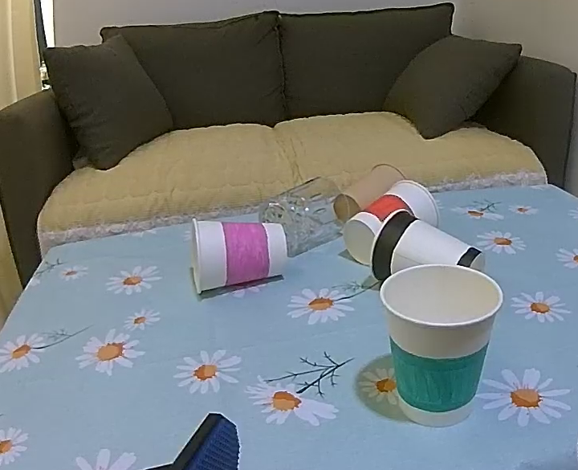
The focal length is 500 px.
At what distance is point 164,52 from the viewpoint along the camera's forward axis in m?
1.319

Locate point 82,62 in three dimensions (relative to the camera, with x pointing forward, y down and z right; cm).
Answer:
(104.3, -40.2, -49.9)

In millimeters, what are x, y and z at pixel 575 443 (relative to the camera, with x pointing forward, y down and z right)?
(261, 135, 181)

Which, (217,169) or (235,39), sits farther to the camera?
(235,39)

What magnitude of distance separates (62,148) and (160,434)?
3.057ft

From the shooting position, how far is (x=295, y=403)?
0.339m

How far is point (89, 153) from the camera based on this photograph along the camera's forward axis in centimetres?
108.9

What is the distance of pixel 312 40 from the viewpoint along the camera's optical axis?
1399 millimetres

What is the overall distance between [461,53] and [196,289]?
3.262 ft

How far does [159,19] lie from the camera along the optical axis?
4.794 ft

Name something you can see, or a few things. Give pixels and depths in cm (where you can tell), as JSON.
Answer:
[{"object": "pink-banded cup", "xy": [239, 254], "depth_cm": 47.8}, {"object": "teal-banded paper cup", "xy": [440, 344], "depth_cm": 26.4}, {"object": "red-banded cup", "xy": [395, 201]}, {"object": "daisy tablecloth", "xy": [105, 394], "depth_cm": 36.5}, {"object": "black-banded cup", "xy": [422, 247], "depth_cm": 43.2}, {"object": "clear glass", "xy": [303, 215]}]

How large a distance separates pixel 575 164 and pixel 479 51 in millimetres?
373

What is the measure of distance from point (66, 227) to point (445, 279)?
0.840 metres

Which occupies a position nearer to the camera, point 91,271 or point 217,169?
point 91,271

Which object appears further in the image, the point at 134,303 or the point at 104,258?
the point at 104,258

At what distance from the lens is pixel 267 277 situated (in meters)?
0.505

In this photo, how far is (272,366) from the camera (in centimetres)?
38.1

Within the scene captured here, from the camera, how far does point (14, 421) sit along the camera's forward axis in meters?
0.340
